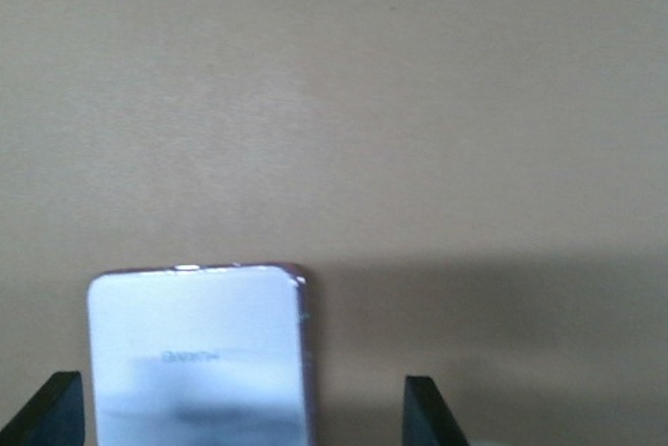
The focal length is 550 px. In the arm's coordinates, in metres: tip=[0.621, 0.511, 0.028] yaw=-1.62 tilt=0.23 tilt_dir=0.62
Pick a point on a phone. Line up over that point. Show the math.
Phone: at (202, 357)
Spot straight below the gripper: (257, 377)
Gap right in the image ≈ -0.018 m
Gap up in the image ≈ 0.005 m
Image right, in the arm's axes = (cos(yaw), sin(yaw)) = (cos(-1.62), sin(-1.62)) = (-0.049, -0.999)
Image up, in the arm's axes = (-sin(yaw), cos(yaw)) = (0.999, -0.049)
Move = gap right × image right + gap up × image up = -0.018 × (-0.049, -0.999) + 0.005 × (0.999, -0.049) = (0.006, 0.018) m
New position = tip + move = (0.621, 0.511) + (0.006, 0.018) = (0.627, 0.529) m
Length of the move = √(0.006² + 0.018²) = 0.019 m
Lined up to begin with (within 0.02 m)? 0.019 < 0.02, so yes
